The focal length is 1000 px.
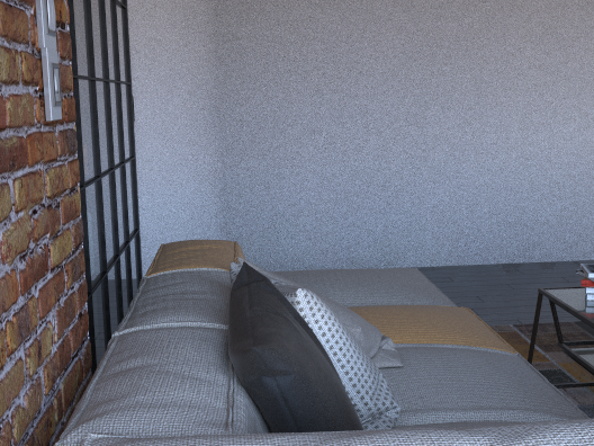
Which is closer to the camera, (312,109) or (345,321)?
(345,321)

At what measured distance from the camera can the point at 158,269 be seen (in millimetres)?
2872

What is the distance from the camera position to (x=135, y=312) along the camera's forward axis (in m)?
2.31

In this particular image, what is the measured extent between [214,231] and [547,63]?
2372 millimetres

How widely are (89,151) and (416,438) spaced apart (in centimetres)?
268

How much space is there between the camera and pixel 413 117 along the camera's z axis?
6.31 metres

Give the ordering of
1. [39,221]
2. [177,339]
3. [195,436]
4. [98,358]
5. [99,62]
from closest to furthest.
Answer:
[195,436] → [39,221] → [177,339] → [98,358] → [99,62]

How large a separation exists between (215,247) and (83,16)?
3.68 feet

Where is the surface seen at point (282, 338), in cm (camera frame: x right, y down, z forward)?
(-2, 20, 176)

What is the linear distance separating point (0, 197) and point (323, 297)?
121 cm

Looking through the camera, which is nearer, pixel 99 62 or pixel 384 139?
pixel 99 62

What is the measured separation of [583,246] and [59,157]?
5.09 metres

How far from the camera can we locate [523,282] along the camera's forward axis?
5.81m

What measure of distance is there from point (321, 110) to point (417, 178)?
0.75 meters

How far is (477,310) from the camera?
16.7 ft

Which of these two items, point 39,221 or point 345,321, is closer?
point 39,221

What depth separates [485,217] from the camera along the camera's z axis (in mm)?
6419

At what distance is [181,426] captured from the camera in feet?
4.78

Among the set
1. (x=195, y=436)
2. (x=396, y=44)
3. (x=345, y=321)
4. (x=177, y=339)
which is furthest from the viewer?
(x=396, y=44)

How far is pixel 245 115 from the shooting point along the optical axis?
625 centimetres

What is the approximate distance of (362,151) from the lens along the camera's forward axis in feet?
20.7

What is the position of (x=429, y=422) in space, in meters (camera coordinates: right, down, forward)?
(0.29, 0.44, 2.17)

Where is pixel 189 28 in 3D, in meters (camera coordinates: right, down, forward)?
(-0.65, -1.18, 6.16)
